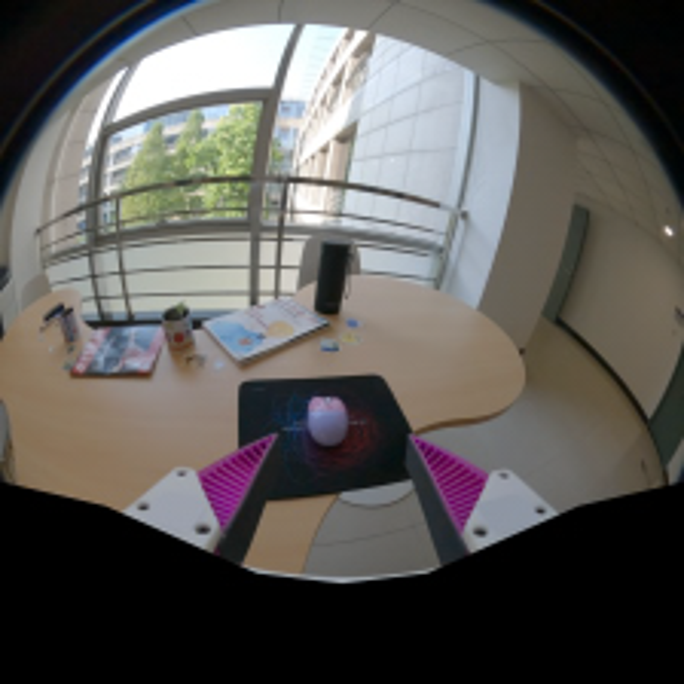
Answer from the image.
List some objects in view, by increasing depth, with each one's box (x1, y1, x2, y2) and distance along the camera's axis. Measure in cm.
- pink computer mouse: [308, 397, 348, 446]; 39.4 cm
- black mouse pad: [238, 376, 412, 501]; 40.6 cm
- black cylindrical speaker: [315, 238, 351, 315]; 70.4 cm
- grey chair: [296, 232, 360, 290]; 139.8 cm

